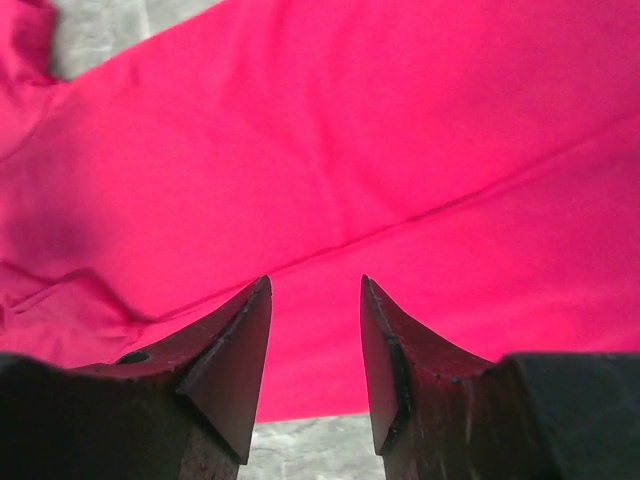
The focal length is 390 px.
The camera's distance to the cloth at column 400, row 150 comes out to 9.6 inches.
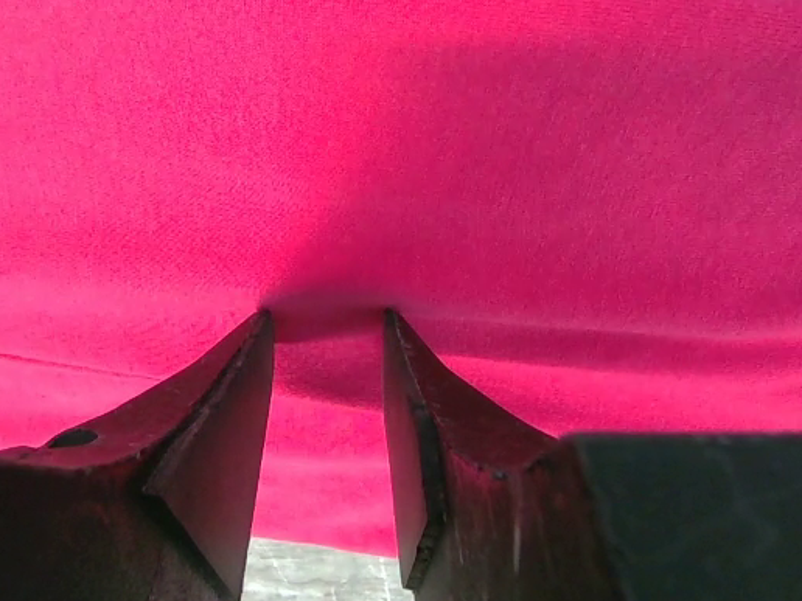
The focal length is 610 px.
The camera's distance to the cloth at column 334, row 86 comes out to 4.5 inches.
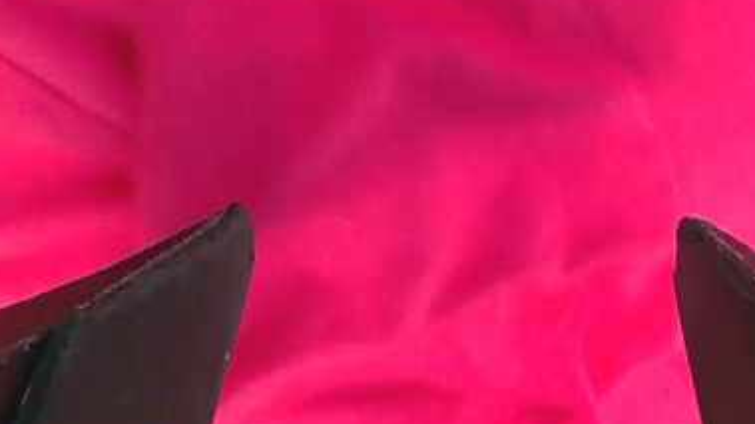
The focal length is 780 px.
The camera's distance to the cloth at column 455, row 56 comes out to 7.3 inches.
